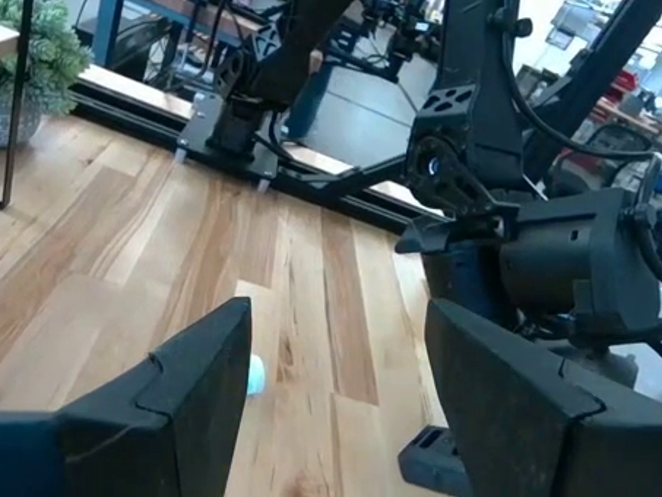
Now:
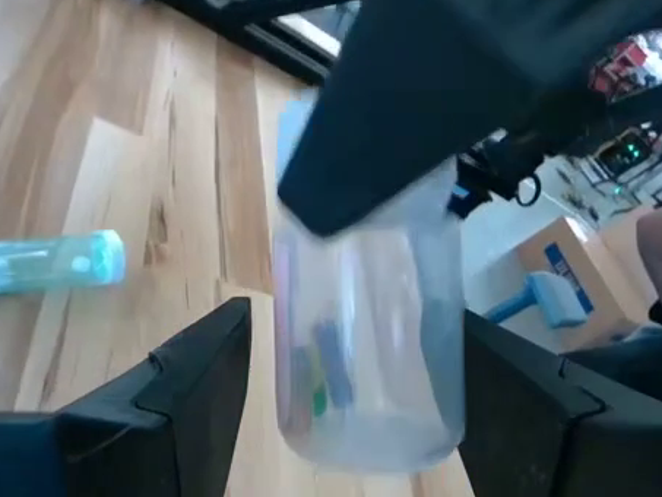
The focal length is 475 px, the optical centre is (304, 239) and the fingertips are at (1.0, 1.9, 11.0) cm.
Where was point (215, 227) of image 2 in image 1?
[328, 352]
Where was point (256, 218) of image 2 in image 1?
[360, 344]
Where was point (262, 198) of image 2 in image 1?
[364, 327]
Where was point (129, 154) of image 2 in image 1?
[262, 302]
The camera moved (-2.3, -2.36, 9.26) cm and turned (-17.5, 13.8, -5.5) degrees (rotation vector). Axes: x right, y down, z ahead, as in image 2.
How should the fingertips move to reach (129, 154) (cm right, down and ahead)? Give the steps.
Match in image 1: (262, 302)
Lens distortion: small, but the shift is too small to rely on once the turn is undone
Depth by eye ≈ 31.0 cm
Right of the camera = (x - centre x) × depth / focal length = (129 - 304) × 31.0 / 475 = -11.4 cm
Down from the camera = (y - centre y) × depth / focal length = (154 - 239) × 31.0 / 475 = -5.5 cm
Offset = (right, down, depth) - fingertips = (-11.4, -5.5, 31.0) - (1.0, 1.9, 11.0) = (-12.4, -7.4, 20.0) cm
Between the fingers? no
